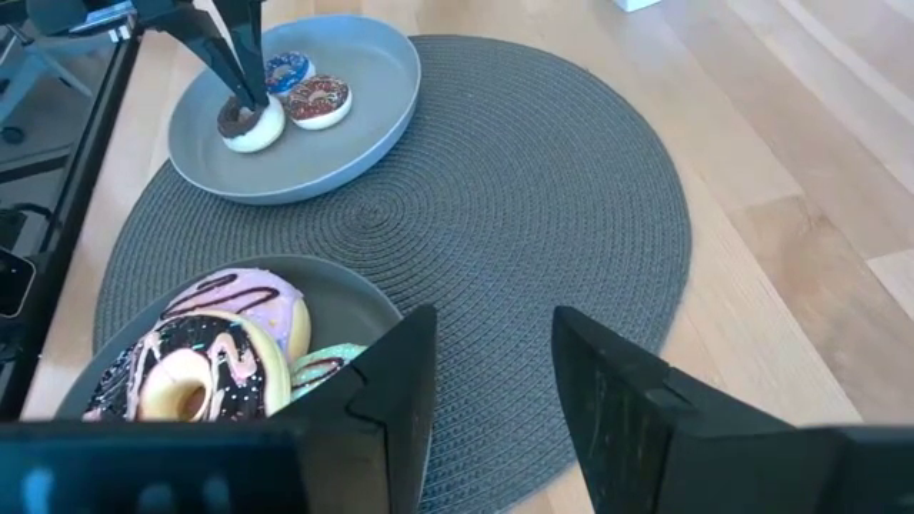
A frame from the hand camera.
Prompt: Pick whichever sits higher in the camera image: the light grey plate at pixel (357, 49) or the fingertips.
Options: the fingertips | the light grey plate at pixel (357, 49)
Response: the light grey plate at pixel (357, 49)

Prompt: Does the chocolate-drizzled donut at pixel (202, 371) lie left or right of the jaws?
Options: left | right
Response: left

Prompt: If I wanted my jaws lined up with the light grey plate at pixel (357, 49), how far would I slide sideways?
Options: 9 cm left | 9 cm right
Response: 9 cm left

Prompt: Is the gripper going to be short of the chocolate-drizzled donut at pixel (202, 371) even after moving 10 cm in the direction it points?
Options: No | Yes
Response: No

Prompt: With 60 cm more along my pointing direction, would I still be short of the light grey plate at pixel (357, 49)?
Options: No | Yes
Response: No

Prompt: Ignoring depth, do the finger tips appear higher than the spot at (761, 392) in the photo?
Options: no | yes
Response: yes

